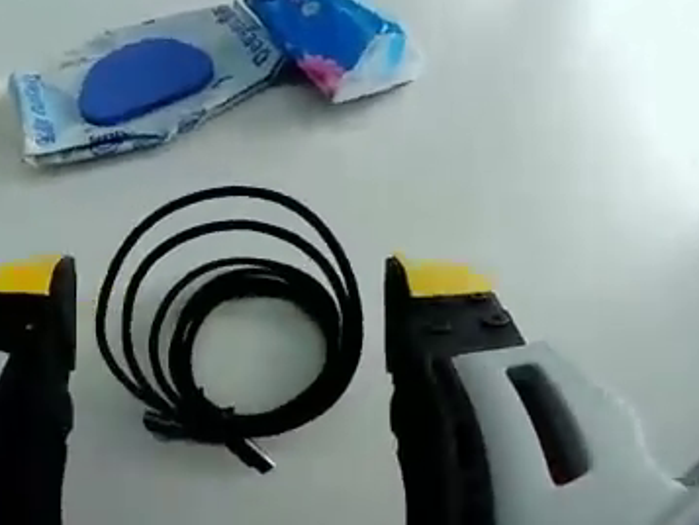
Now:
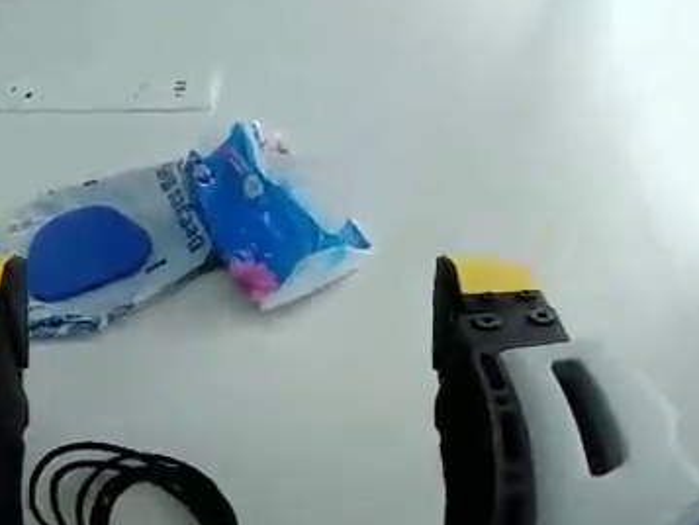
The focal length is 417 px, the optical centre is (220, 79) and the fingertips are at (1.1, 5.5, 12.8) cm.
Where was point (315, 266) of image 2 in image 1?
[379, 54]
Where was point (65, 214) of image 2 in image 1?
[122, 48]
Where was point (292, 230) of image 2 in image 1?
[355, 28]
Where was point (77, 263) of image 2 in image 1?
[138, 86]
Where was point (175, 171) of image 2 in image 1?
[231, 8]
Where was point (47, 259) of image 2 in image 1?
[105, 86]
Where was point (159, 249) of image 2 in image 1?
[223, 68]
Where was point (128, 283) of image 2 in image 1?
[194, 98]
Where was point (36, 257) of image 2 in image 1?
[91, 86]
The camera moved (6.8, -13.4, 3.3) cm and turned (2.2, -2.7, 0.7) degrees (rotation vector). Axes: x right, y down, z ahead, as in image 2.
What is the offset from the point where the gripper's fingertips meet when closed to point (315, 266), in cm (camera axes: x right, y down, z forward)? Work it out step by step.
In image 1: (379, 54)
Lens distortion: too large to triangulate
Depth ≈ 25.6 cm
Right of the camera ≈ 6.4 cm
Down from the camera ≈ 12.6 cm
Offset = (right, down, depth) - fingertips = (6.4, 12.6, 25.6) - (1.1, 5.5, 12.8) = (5.3, 7.1, 12.8) cm
Between the fingers? no
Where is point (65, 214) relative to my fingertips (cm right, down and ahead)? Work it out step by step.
In image 1: (122, 48)
Lens distortion: too large to triangulate
Depth ≈ 33.8 cm
Right of the camera ≈ -13.7 cm
Down from the camera ≈ 12.0 cm
Offset = (right, down, depth) - fingertips = (-13.7, 12.0, 33.8) - (1.1, 5.5, 12.8) = (-14.8, 6.5, 21.0) cm
Between the fingers? no
